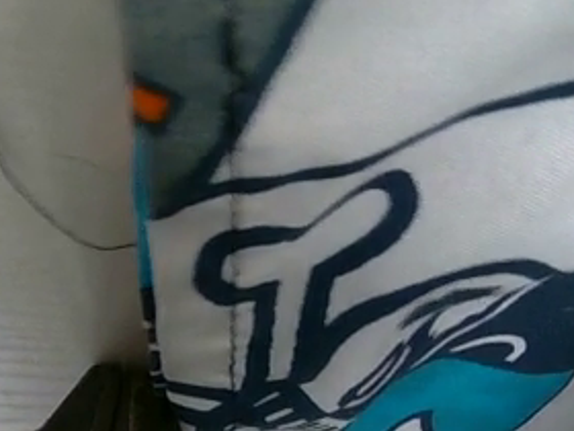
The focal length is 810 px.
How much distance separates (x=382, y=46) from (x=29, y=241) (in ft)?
0.19

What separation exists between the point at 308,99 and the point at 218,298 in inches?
1.37

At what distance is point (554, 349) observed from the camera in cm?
15.6

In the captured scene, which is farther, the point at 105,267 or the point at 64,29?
the point at 105,267

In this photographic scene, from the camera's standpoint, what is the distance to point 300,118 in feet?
0.35

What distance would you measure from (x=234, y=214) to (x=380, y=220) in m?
0.02

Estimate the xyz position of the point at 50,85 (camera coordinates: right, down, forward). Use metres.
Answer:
(-0.030, -0.017, 0.101)

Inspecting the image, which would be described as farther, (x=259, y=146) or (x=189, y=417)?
(x=189, y=417)

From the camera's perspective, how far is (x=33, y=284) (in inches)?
4.81

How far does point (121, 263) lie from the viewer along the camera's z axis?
123 mm

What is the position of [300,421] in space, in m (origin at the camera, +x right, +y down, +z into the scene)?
(0.003, 0.038, 0.146)

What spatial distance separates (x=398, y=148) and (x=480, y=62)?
0.01 metres

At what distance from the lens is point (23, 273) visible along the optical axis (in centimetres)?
12.0

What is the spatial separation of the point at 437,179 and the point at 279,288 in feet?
0.09

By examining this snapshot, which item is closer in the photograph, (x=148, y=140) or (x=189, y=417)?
(x=148, y=140)

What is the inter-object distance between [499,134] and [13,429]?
9.9cm

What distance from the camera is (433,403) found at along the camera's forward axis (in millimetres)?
158

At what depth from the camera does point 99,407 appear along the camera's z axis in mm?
113

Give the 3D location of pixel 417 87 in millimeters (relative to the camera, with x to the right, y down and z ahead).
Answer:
(17, -16, 110)

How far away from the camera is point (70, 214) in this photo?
11.5 centimetres

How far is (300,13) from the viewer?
0.10 m
